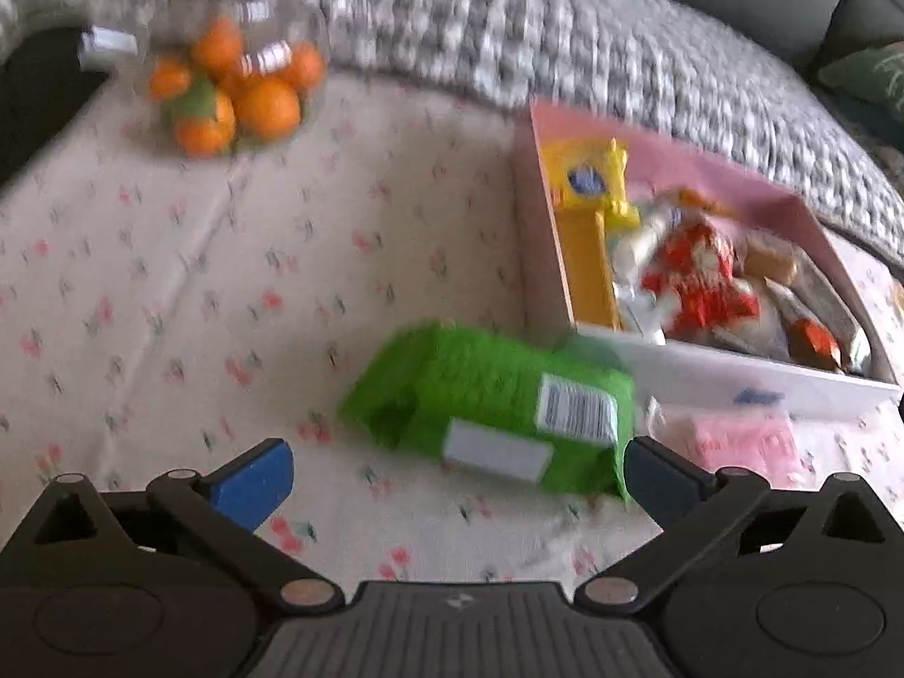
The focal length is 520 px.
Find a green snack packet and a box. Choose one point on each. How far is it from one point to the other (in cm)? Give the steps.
Green snack packet: at (468, 396), depth: about 17.5 cm
Box: at (675, 371), depth: about 21.2 cm
Offset across the image: about 9.3 cm
Depth offset = 21.2 - 17.5 = 3.7 cm
Distance = sqrt(offset across the image^2 + depth offset^2) = sqrt(9.3^2 + 3.7^2) = 10.0 cm
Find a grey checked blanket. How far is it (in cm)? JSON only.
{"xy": [502, 22], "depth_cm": 35.2}
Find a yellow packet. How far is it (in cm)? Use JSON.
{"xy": [583, 168], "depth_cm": 30.0}
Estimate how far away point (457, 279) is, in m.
0.263
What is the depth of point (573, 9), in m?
0.387
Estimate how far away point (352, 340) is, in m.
0.228
